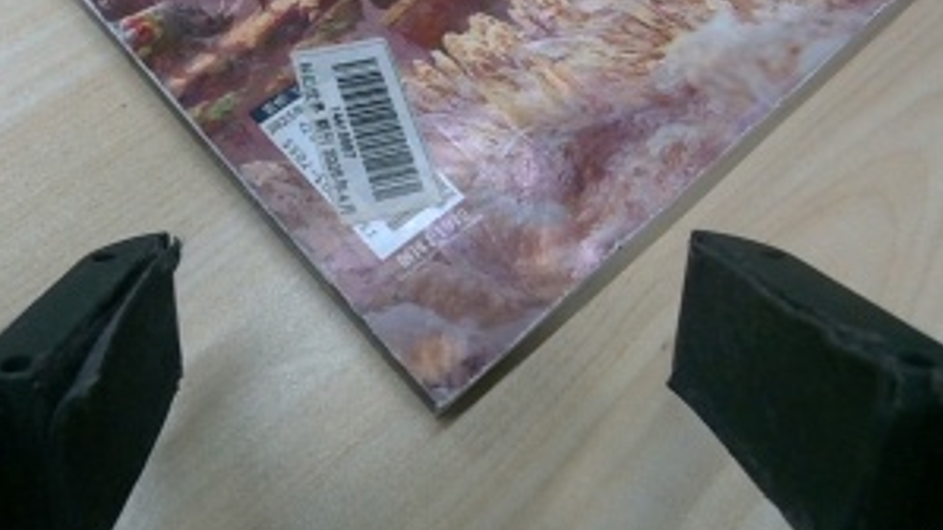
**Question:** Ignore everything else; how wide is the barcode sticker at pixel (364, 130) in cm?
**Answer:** 1.8 centimetres

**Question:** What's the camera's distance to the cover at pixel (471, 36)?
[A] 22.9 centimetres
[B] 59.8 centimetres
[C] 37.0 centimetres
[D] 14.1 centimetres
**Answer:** D

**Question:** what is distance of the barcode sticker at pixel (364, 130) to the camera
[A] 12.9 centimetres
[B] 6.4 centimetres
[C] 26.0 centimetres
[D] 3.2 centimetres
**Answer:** A

